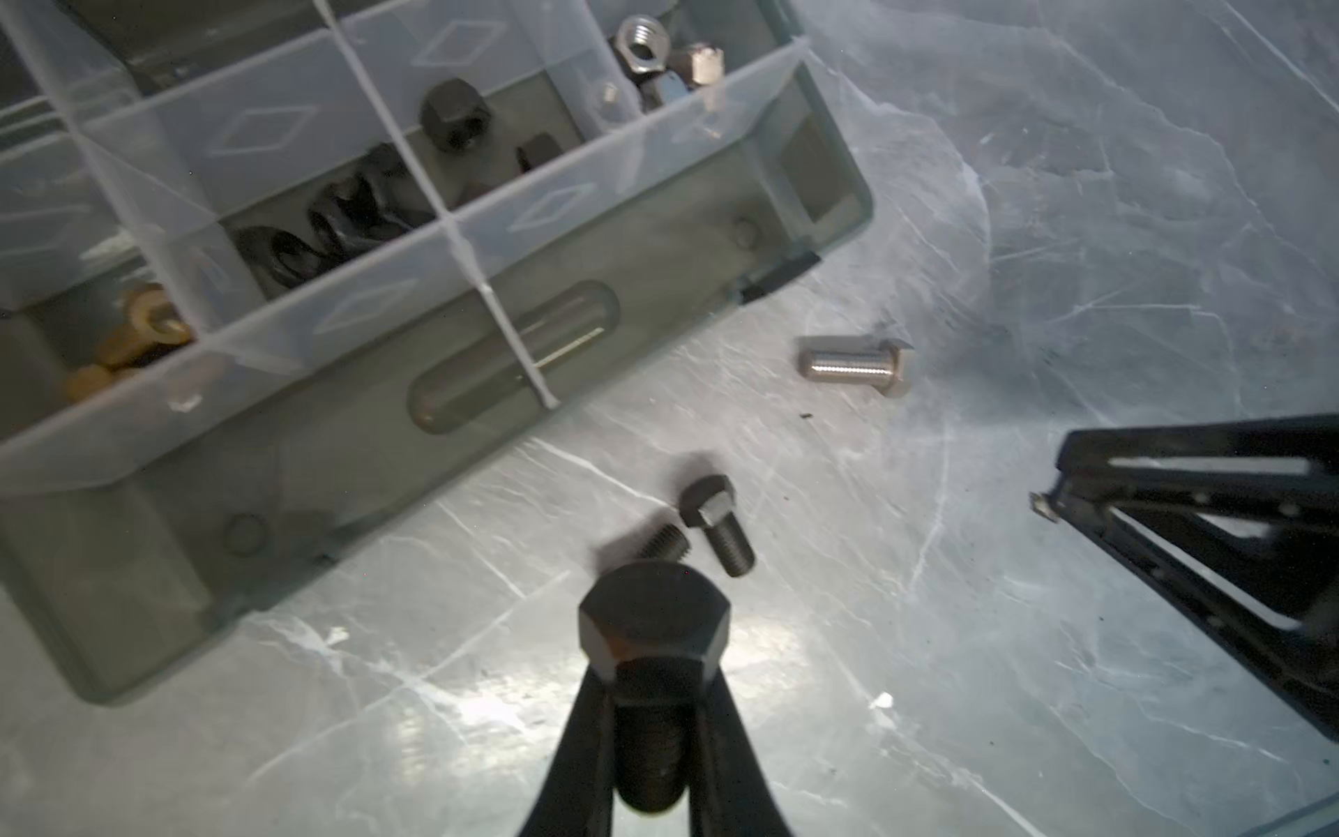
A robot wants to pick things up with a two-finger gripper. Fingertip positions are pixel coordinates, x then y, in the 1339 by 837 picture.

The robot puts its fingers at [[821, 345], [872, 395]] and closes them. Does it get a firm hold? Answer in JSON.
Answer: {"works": false, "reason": "finger_hits_object"}

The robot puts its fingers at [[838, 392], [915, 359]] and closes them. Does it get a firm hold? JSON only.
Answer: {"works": false, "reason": "finger_hits_object"}

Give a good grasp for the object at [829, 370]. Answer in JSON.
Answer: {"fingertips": [[846, 331], [847, 409]]}

